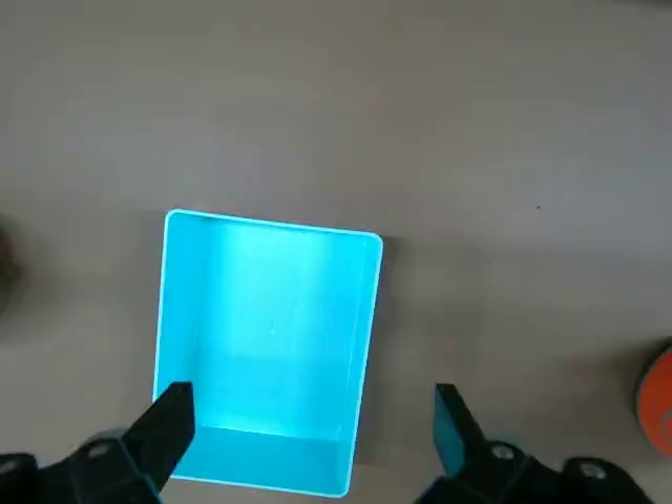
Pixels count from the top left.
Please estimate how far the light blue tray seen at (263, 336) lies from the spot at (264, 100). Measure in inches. approximately 12.4 inches
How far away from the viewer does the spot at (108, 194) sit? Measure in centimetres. approximately 54.3 centimetres
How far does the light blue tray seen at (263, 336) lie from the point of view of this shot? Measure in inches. approximately 22.2 inches
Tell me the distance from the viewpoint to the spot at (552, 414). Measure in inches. approximately 22.6 inches
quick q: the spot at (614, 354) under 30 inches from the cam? yes
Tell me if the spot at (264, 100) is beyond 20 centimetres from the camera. yes
